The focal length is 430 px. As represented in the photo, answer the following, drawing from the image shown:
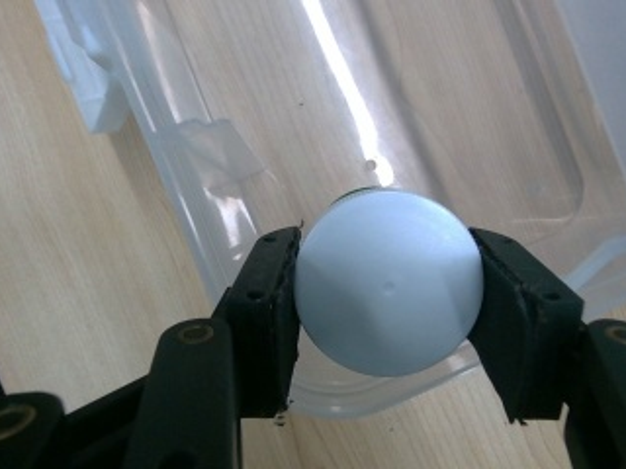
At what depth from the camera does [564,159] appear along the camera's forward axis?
8.73 inches

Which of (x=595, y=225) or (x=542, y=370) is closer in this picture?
(x=542, y=370)

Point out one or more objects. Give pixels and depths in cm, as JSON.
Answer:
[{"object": "white bulb", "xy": [386, 282], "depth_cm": 8.5}]

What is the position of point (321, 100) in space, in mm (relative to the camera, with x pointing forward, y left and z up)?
(225, -5, 71)

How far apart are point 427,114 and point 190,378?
199 millimetres

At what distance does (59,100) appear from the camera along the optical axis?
0.229 meters

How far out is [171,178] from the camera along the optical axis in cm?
22.8

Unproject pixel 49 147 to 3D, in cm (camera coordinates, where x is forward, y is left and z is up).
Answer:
(23.0, 13.5, 4.5)

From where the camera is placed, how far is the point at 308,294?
0.088 meters

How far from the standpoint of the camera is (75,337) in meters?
0.229

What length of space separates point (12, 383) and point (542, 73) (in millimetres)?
325

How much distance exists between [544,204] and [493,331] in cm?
17.0

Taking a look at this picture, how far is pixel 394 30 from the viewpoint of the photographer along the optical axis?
224 mm

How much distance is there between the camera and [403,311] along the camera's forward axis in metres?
0.085

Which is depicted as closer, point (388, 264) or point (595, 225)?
point (388, 264)

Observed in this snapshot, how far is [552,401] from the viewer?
0.235ft

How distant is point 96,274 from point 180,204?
0.057 meters
